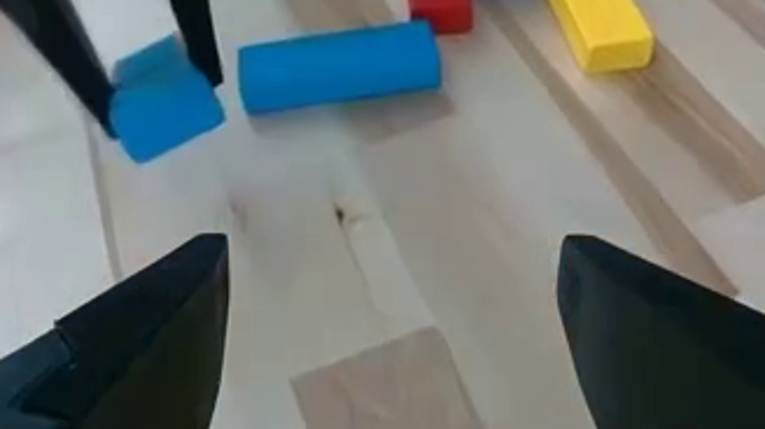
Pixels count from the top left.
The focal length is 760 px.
Prompt: Before the grasp: does the blue block @ (358, 64) fit within a 1 cm grip aperture? (Y/N)
Response: N

Prompt: The blue block @ (358, 64): how long, in cm? A rough figure will do.
Response: 7 cm

Prompt: What is the depth value of the blue block @ (358, 64), in cm? A rough figure will do.
Response: 28 cm

